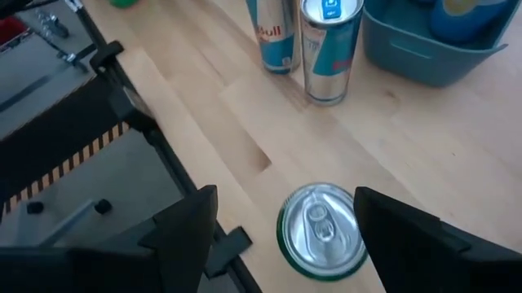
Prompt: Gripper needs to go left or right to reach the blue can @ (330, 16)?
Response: Right

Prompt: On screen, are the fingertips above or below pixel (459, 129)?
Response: Below

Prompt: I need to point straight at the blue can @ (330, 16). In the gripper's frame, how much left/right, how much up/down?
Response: 4.7 cm right; 8.1 cm up

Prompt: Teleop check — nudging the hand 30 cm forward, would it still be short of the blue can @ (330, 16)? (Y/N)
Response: N

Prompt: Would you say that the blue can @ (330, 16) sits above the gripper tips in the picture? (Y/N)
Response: Y

